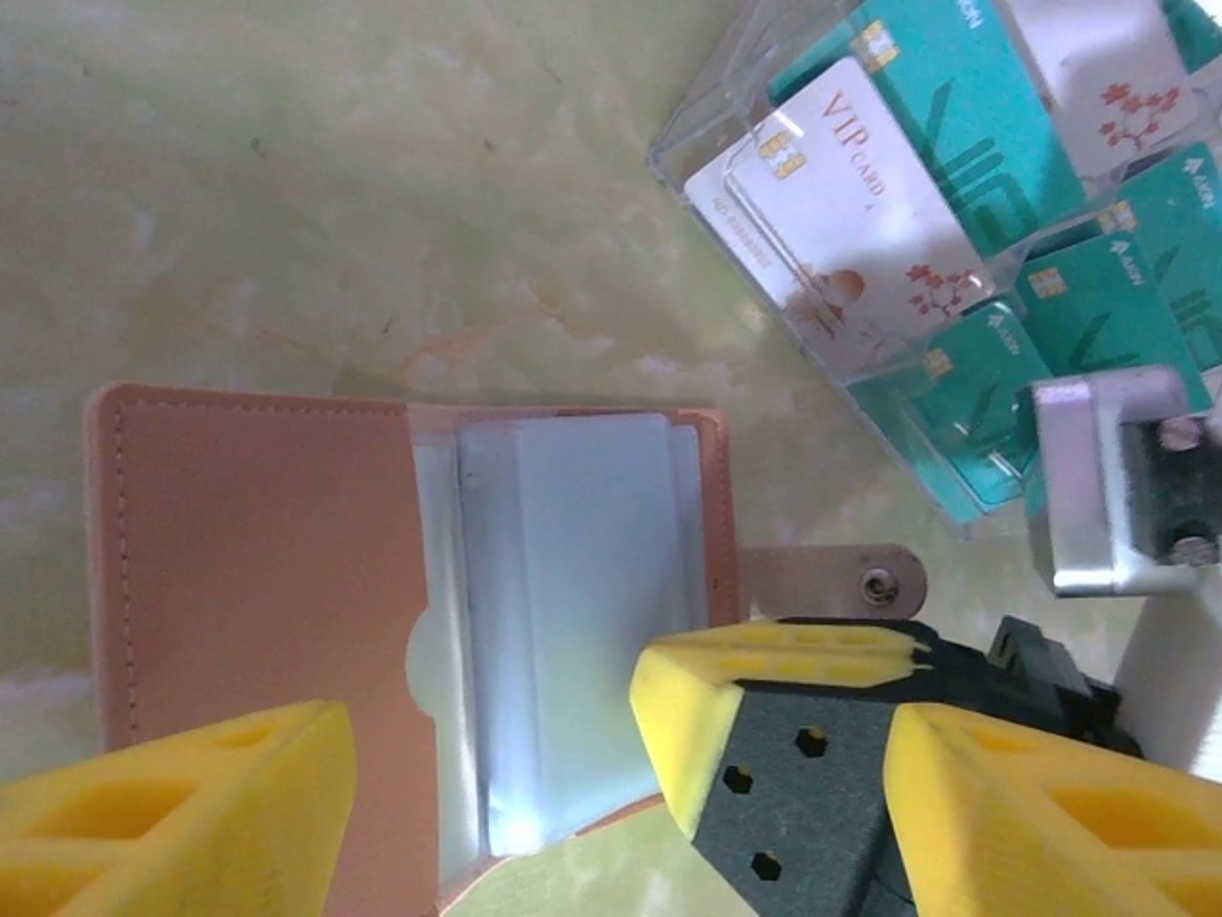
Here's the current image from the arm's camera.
Input: Suppose a camera move to centre the card holder at pixel (251, 575) is too small. Which side of centre will the card holder at pixel (251, 575) still be on, left or right?
Output: Left.
Input: If you ran np.flipud on the photo, which side would the teal credit cards at pixel (955, 115) appear on, right or left?
Output: Right.
